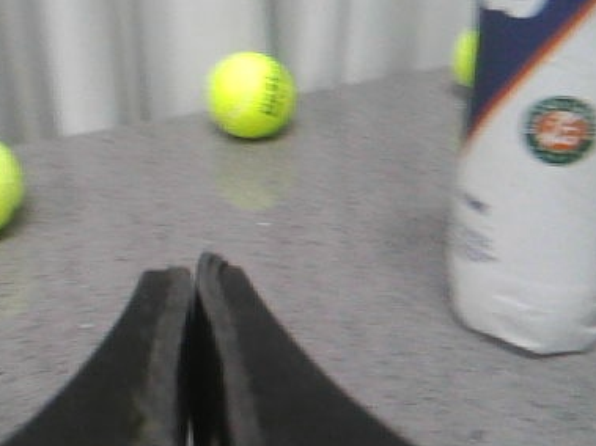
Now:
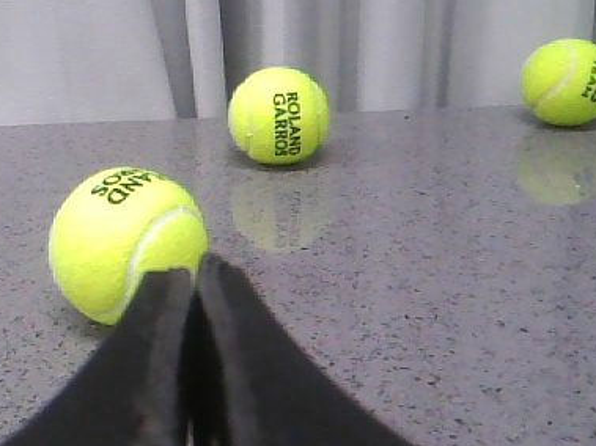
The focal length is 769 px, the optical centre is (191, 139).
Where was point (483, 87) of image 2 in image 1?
[179, 93]
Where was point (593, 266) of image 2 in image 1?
hidden
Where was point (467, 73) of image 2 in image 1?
[163, 81]
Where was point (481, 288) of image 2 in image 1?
hidden
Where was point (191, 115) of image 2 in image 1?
out of view
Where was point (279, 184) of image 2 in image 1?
out of view
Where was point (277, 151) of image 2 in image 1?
out of view
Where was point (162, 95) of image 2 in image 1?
out of view
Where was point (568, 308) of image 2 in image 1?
hidden
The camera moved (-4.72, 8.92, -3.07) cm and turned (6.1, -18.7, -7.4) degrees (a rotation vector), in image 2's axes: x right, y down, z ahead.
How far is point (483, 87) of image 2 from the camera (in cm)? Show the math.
Match in image 1: (179, 93)
Lens distortion: small
Corrected for the turn = (179, 93) rotated by (-6.1, 18.7, 7.4) degrees = (438, 191)
Parallax in y = 191 - 87 = 104 px
Pixels from centre = 191 - 139 = 52 px
Depth = (focal length · move down - pixels from centre · move ahead) / parallax = (769 · 8.92 - 52 · (-3.07)) / 104 = (6859.48 - (-159.64)) / 104 = 7019.12 / 104 = 67.5 cm
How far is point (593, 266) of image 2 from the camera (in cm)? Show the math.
Match in image 1: hidden, so can't triangulate
Estimated depth ≈ 36.8 cm
